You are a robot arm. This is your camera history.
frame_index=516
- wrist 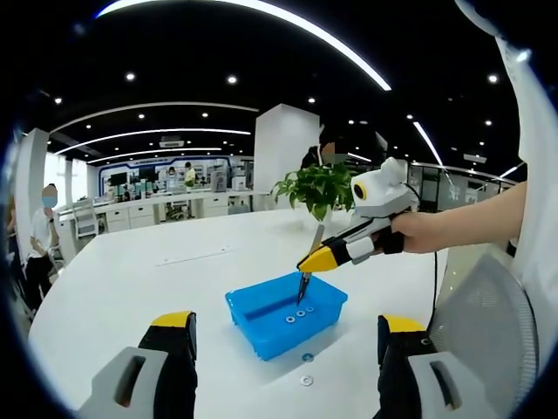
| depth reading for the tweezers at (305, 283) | 24.1 cm |
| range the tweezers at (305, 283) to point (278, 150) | 286.8 cm |
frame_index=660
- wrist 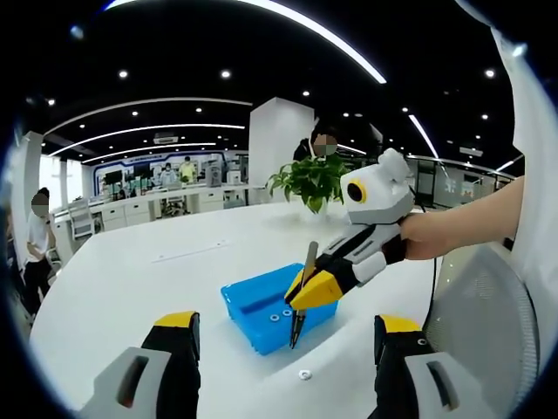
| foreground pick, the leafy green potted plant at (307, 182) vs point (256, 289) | point (256, 289) |
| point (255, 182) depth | 332.2 cm |
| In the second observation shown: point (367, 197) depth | 18.1 cm |
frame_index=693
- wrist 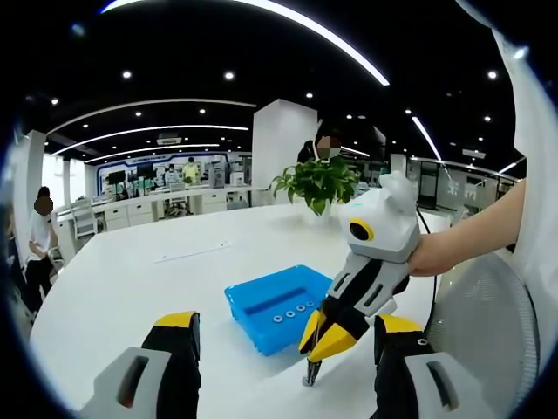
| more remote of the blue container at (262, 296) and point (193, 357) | the blue container at (262, 296) |
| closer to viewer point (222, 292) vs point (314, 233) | point (222, 292) |
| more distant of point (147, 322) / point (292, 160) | point (292, 160) |
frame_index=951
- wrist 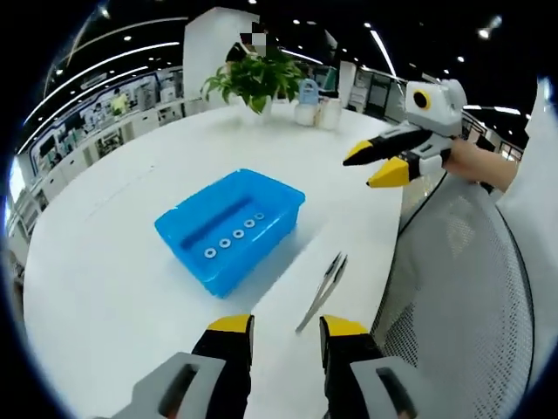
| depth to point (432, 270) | 19.5 cm |
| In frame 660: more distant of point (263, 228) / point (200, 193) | point (200, 193) |
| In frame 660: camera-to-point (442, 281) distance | 33.5 cm |
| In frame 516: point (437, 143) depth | 308.6 cm |
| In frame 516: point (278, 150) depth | 279.0 cm |
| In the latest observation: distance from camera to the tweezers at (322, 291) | 20.3 cm |
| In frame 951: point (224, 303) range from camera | 18.1 cm |
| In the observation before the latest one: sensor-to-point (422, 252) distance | 15.4 cm |
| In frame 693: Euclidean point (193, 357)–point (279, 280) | 27.0 cm |
